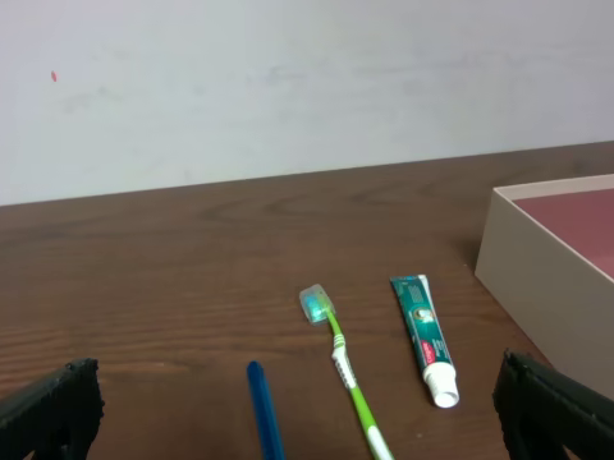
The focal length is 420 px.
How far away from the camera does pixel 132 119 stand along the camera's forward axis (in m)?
0.559

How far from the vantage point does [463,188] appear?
570mm

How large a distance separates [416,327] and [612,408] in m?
0.261

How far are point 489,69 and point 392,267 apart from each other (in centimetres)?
37.2

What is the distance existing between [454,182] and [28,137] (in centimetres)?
59.1

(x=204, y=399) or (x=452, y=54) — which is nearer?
(x=204, y=399)

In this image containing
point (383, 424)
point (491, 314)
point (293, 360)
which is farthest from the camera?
point (491, 314)

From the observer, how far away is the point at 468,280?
0.400 m

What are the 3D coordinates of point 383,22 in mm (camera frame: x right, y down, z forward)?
(100, -275, 551)

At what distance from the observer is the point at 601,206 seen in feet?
1.279

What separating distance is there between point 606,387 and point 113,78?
59.3cm

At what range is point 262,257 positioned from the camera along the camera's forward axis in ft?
1.465

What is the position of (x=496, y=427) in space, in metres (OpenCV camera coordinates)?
(0.122, 0.127, 0.270)

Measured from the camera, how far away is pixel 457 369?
310 millimetres

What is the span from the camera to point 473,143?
0.664 metres

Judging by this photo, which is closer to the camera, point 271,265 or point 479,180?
point 271,265

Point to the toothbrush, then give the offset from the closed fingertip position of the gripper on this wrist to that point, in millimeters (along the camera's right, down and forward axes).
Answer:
(340, 358), offset (30, 63, 218)

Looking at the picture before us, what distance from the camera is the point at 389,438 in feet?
0.868
